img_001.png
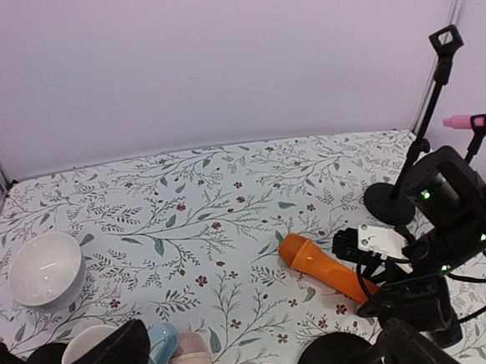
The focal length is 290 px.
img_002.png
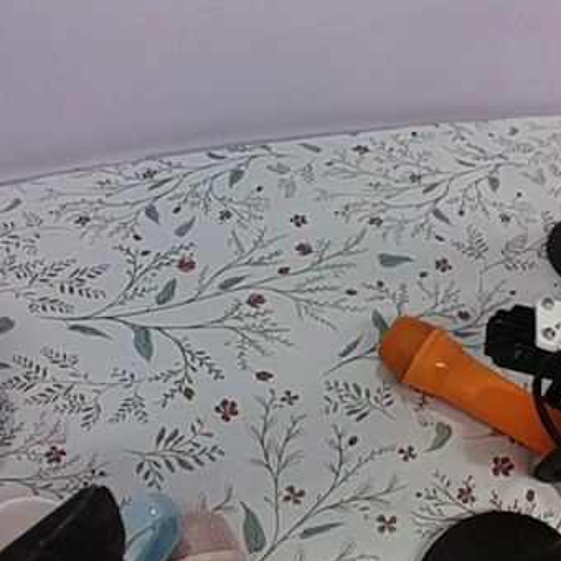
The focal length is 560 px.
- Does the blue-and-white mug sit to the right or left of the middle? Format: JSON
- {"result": "left"}
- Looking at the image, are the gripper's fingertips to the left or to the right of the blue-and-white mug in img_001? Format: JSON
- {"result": "right"}
